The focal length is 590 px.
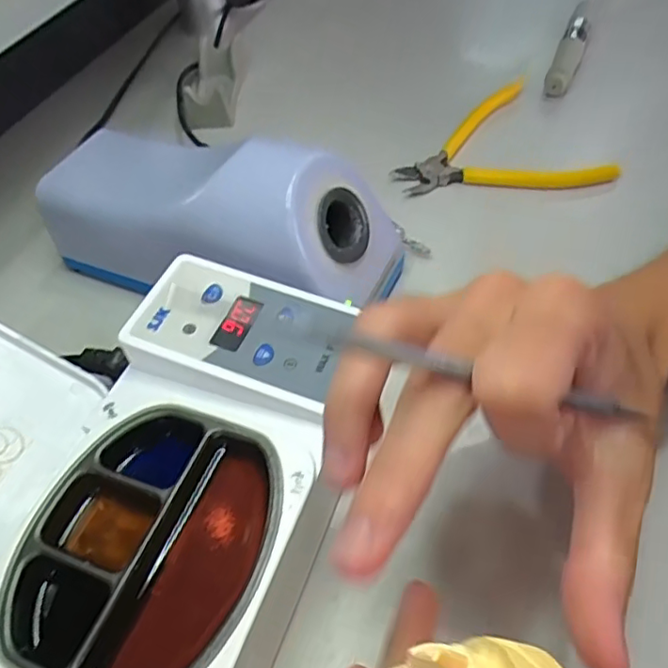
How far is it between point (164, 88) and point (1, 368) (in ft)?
1.038

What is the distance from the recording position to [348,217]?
0.321 meters

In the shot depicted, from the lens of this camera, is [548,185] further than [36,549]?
Yes

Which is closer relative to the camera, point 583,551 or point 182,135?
point 583,551

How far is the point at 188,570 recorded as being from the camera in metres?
0.233

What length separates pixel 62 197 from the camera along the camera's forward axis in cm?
34.9

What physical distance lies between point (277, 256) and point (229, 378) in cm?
7.3

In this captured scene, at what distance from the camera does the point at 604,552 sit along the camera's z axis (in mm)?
167

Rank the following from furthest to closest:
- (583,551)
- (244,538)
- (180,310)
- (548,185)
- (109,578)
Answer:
(548,185) > (180,310) > (244,538) > (109,578) > (583,551)

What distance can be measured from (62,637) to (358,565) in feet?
0.489

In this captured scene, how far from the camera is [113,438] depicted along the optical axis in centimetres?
25.0

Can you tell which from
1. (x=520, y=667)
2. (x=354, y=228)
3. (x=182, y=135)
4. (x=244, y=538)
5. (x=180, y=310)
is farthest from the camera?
(x=182, y=135)

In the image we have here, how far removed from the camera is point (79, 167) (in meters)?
0.358

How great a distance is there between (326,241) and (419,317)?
125 mm

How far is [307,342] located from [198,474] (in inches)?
2.89

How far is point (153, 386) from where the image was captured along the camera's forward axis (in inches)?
10.73

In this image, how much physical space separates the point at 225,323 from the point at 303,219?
0.215 feet

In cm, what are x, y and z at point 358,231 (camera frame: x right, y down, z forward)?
(1.4, -5.6, 32.4)

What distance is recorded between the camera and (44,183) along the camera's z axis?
1.176ft

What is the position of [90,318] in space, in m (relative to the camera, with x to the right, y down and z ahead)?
(-0.158, -0.010, 0.387)

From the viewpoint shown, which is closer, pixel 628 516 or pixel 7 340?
pixel 628 516

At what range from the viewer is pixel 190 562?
0.768 feet

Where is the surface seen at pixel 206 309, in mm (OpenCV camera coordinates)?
(-60, -12, 279)
